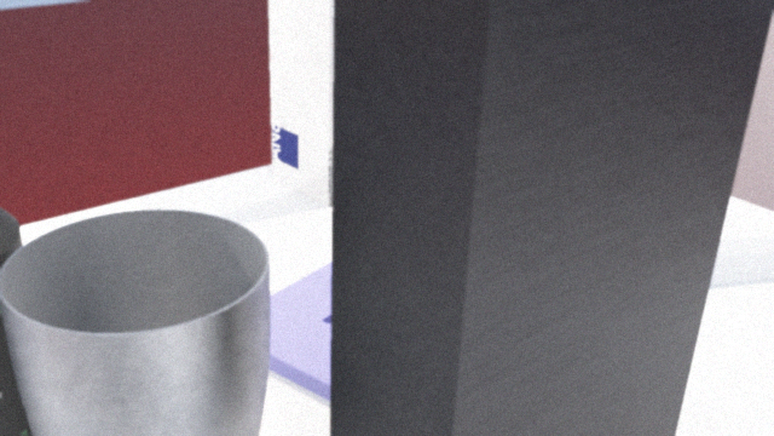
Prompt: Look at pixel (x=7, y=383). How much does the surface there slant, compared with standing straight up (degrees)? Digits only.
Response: 0

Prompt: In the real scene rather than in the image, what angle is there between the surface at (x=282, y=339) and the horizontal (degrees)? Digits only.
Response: 0

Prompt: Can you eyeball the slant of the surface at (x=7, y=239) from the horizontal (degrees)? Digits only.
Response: 54

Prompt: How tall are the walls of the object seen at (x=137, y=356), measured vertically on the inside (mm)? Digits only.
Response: 98

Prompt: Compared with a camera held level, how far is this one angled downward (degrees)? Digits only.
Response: 25

